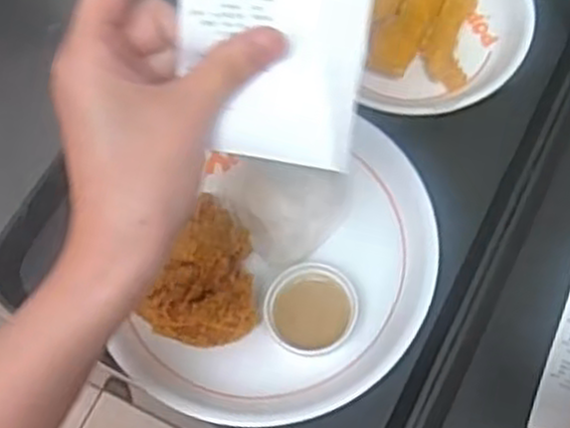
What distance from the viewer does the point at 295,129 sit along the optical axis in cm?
32.2

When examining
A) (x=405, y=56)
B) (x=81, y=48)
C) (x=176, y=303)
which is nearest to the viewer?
(x=81, y=48)

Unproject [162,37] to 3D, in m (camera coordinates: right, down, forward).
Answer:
(-0.051, -0.073, 0.325)

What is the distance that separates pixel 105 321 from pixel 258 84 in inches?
4.38

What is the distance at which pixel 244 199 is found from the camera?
507mm

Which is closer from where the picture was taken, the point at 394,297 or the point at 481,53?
the point at 394,297

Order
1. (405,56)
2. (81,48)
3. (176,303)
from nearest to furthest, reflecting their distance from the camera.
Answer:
1. (81,48)
2. (176,303)
3. (405,56)

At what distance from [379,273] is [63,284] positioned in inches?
9.93

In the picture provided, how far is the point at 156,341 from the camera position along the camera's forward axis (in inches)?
19.86

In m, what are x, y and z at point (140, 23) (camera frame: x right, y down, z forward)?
(-0.059, -0.078, 0.321)

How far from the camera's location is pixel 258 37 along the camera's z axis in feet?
1.003

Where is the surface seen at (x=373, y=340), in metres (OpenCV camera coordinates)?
(0.057, 0.081, 0.502)

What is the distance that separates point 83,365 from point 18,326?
29 mm

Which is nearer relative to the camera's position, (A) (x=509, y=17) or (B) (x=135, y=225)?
(B) (x=135, y=225)

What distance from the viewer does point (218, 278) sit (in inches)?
19.51

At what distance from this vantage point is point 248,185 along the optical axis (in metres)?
0.506

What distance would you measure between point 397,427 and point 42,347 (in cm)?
25.1

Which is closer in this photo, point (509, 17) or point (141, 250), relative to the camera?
point (141, 250)

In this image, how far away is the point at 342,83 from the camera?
31.1 centimetres

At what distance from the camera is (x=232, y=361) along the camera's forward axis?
0.507 m

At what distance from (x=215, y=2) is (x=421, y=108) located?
0.273m

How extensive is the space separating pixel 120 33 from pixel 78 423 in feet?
3.844

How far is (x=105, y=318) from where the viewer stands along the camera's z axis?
305 millimetres
